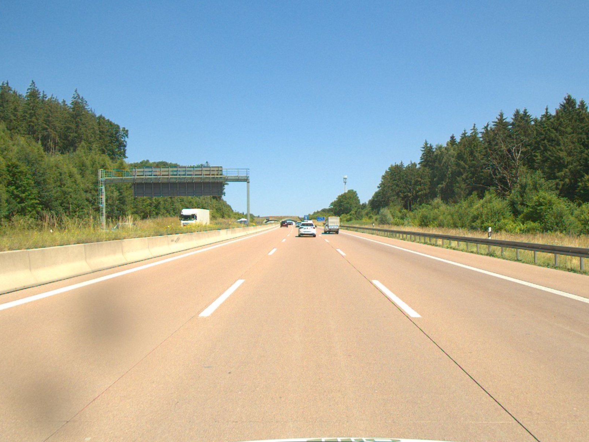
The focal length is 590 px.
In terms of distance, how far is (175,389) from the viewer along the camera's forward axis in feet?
18.3

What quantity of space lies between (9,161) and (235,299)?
7802 centimetres

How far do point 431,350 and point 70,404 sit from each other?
4046mm

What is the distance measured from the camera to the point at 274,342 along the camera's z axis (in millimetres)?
7667

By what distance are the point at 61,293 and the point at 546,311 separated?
9.62 metres

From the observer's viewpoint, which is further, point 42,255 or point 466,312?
point 42,255

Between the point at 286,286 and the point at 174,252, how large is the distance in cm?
1529

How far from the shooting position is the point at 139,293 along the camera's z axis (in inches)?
504

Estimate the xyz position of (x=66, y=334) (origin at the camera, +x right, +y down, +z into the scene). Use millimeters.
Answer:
(-3055, 1457, 8124)

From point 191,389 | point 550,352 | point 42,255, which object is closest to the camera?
point 191,389

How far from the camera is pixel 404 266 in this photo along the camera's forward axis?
67.9 feet

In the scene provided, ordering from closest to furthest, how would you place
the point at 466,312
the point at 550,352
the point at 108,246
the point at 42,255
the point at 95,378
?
the point at 95,378, the point at 550,352, the point at 466,312, the point at 42,255, the point at 108,246

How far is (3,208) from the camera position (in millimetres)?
78289

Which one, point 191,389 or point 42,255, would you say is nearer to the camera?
point 191,389

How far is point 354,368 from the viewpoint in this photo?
6.18 meters

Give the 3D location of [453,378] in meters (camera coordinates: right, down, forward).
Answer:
(1.57, 1.48, 5.82)

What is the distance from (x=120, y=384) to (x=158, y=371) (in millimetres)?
520

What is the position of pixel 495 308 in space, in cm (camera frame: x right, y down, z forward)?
(362, 151, 1056)

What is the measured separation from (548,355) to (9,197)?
83.0 m

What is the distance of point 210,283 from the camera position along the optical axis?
14.8m

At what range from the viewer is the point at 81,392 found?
546cm

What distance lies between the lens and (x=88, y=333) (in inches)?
324

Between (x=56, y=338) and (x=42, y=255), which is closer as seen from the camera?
(x=56, y=338)
